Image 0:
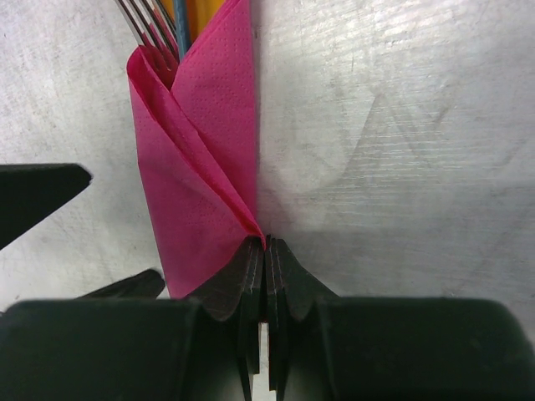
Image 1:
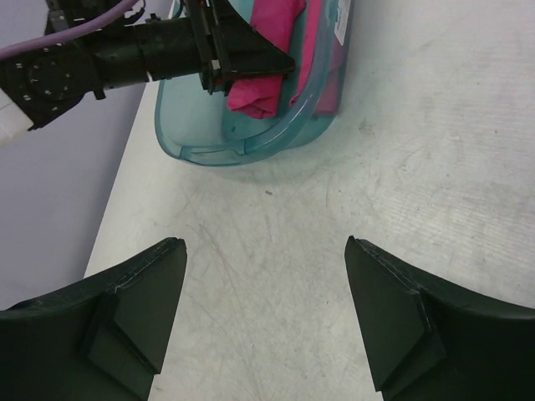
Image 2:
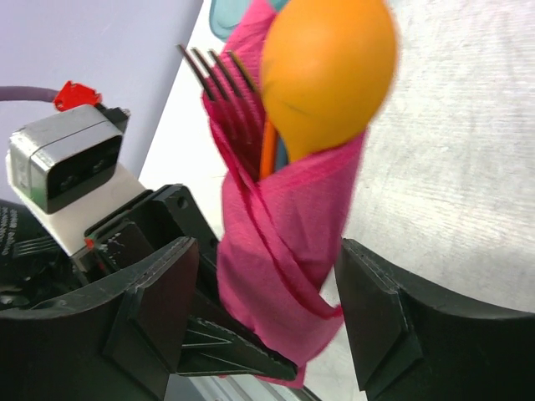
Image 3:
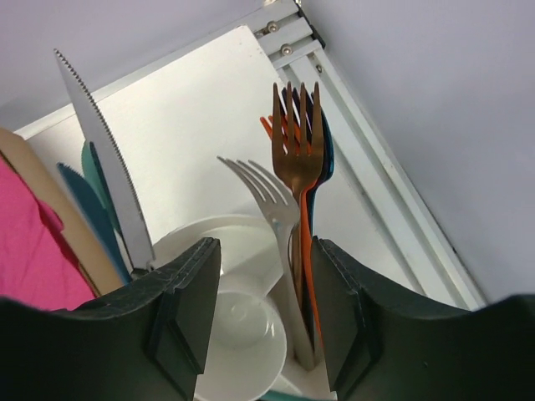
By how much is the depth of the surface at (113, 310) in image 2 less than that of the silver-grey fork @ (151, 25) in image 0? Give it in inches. 3
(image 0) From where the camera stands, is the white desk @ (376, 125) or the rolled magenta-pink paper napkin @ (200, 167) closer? white desk
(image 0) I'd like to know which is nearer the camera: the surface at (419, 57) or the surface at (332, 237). surface at (419, 57)
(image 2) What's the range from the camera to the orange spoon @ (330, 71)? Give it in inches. 3
